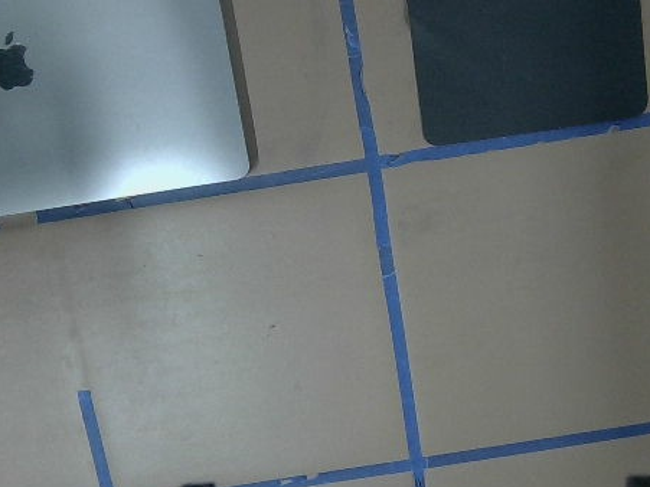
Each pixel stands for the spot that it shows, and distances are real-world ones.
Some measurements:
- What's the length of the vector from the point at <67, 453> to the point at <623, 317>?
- 44.8 cm
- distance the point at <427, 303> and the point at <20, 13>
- 35.4 cm
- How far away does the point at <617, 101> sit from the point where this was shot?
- 47.6 cm
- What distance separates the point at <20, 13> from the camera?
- 47.9 cm
